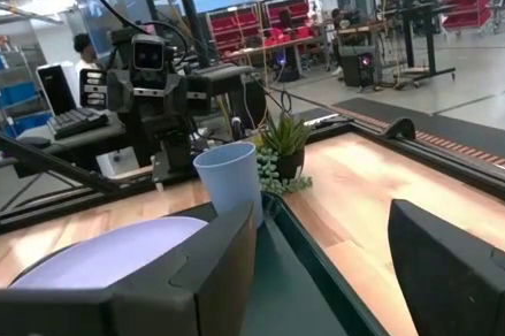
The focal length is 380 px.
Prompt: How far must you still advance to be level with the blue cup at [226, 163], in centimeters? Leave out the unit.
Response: 33.2

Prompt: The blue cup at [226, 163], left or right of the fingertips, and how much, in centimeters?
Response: left by 8.5

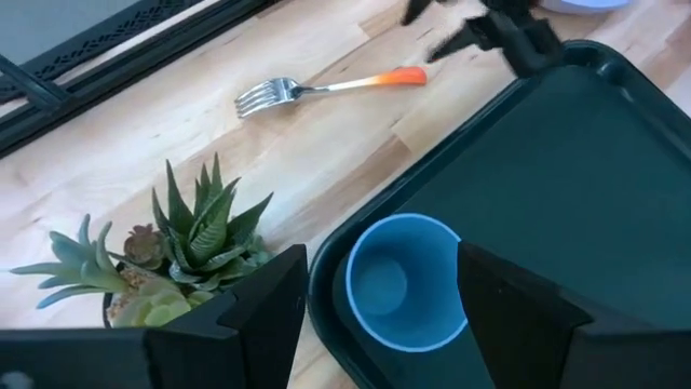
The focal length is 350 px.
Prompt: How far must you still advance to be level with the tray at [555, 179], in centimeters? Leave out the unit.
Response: 25.5

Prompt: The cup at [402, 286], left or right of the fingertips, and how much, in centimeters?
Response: right by 3.7

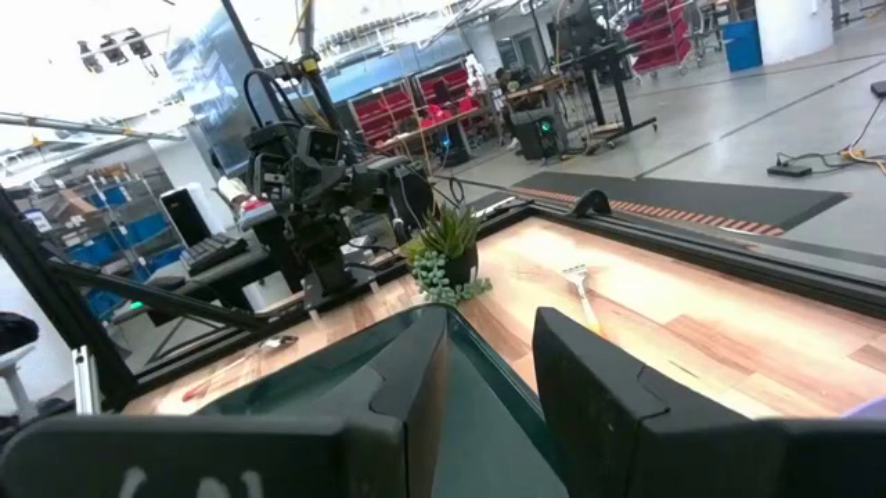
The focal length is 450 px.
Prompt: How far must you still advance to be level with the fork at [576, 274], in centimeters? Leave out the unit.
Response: 35.7

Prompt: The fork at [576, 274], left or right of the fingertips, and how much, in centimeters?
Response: right by 13.2

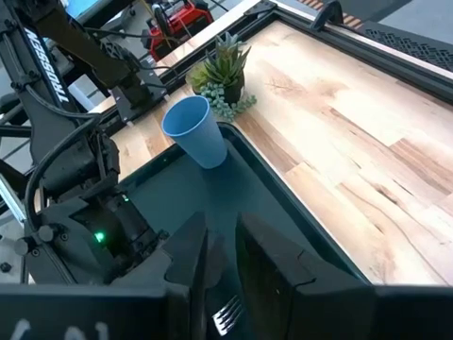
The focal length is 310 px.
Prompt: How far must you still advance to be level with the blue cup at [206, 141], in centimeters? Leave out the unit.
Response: 36.5

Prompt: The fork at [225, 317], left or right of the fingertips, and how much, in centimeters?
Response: right by 3.1

